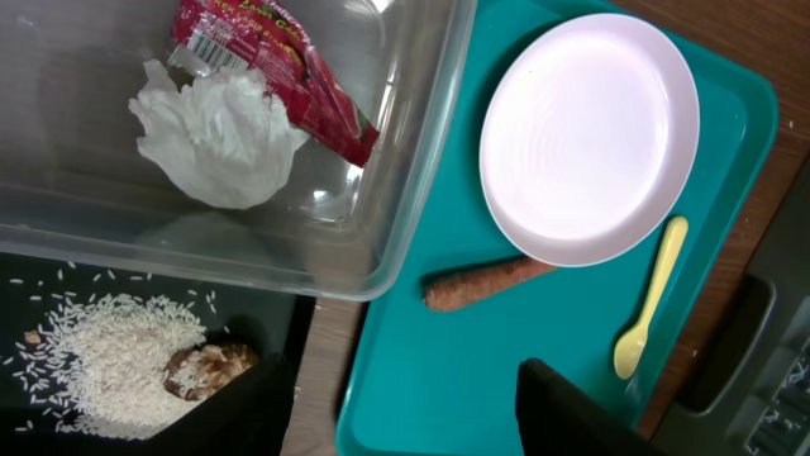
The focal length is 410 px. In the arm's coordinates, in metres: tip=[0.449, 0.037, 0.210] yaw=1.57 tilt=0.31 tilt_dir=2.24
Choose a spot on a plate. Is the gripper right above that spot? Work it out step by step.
Plate: at (589, 137)
Where the gripper would land: (333, 200)
Offset right in the image ≈ 0.202 m
Offset up in the image ≈ 0.044 m
Image right, in the arm's axes = (cos(yaw), sin(yaw)) = (cos(1.57), sin(1.57)) = (0.001, 1.000)
Image up, in the arm's axes = (-sin(yaw), cos(yaw)) = (-1.000, 0.001)
Move = offset right × image right + offset up × image up = 0.202 × (0.001, 1.000) + 0.044 × (-1.000, 0.001) = (-0.044, 0.202) m
Goal = tip + move = (0.449, 0.037) + (-0.044, 0.202) = (0.405, 0.239) m
Distance to move = √((-0.044)² + 0.202²) = 0.207 m
Lined up (within 0.02 m)? 0.207 ≥ 0.02, so no
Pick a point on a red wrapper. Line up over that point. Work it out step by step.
Red wrapper: at (241, 33)
Where the gripper would land: (333, 200)
Offset right in the image ≈ -0.051 m
Offset up in the image ≈ 0.104 m
Image right, in the arm's axes = (cos(yaw), sin(yaw)) = (cos(1.57), sin(1.57)) = (0.001, 1.000)
Image up, in the arm's axes = (-sin(yaw), cos(yaw)) = (-1.000, 0.001)
Move = offset right × image right + offset up × image up = -0.051 × (0.001, 1.000) + 0.104 × (-1.000, 0.001) = (-0.104, -0.051) m
Goal = tip + move = (0.449, 0.037) + (-0.104, -0.051) = (0.345, -0.014) m
Distance to move = √((-0.104)² + (-0.051)²) = 0.116 m
Lined up before the move (within 0.02 m)? 0.116 ≥ 0.02, so no
